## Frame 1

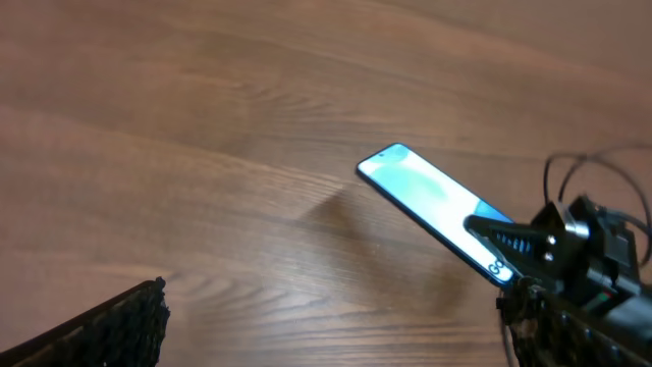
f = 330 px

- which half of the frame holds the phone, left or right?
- right
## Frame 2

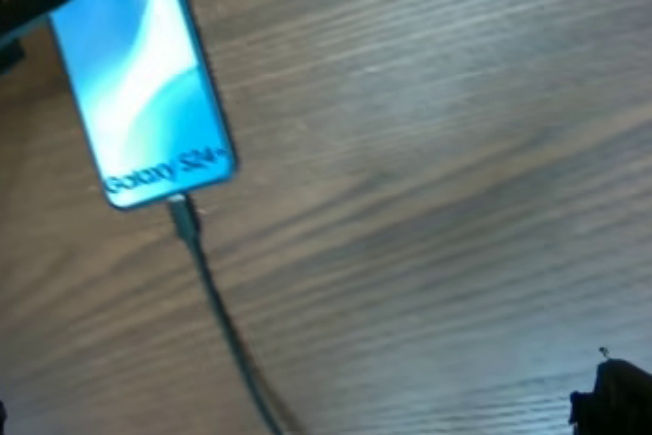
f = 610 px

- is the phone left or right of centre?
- left
